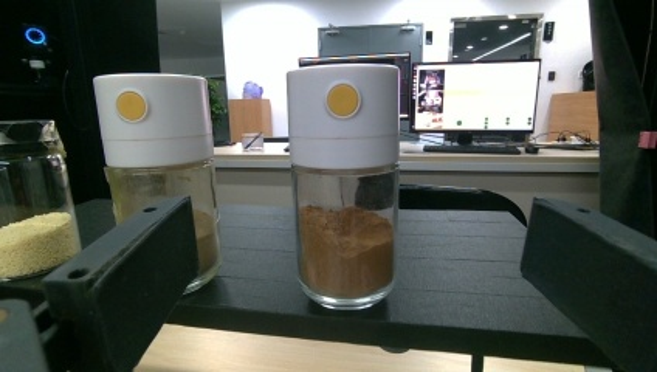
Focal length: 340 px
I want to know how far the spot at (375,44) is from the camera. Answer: Estimated at 417.8 centimeters.
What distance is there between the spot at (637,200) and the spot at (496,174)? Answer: It's about 48.6 centimeters.
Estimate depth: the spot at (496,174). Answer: Looks like 146.7 centimeters.
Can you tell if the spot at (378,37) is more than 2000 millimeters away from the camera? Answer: yes
